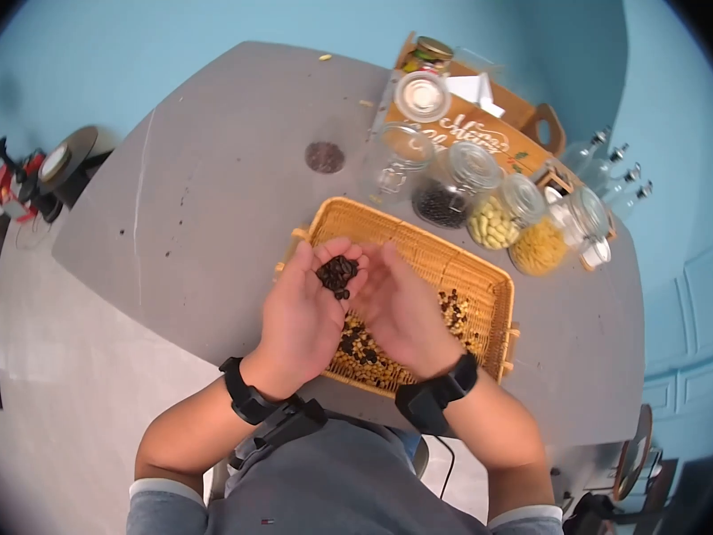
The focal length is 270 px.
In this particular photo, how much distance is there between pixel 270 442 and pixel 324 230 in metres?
0.313

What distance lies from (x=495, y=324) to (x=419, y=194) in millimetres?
265

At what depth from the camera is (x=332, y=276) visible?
0.271 m

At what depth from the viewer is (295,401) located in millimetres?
231

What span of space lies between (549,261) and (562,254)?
6.6 centimetres

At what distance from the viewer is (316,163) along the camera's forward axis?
18.33 inches

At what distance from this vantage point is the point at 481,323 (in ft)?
1.407

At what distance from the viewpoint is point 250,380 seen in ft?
0.693

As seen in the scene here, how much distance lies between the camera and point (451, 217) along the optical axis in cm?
46.1

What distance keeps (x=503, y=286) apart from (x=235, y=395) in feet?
1.476

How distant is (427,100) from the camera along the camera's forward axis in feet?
1.279

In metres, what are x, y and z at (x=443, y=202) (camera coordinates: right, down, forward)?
(0.155, -0.116, 0.460)

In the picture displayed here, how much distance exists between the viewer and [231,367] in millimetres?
217

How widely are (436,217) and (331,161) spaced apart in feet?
0.701

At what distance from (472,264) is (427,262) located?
0.253ft

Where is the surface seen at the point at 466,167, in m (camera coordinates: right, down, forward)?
(0.167, -0.151, 0.371)

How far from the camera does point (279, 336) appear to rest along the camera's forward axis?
0.693 ft

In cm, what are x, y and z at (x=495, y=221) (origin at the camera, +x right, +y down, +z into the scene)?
(25.3, -8.5, 44.8)
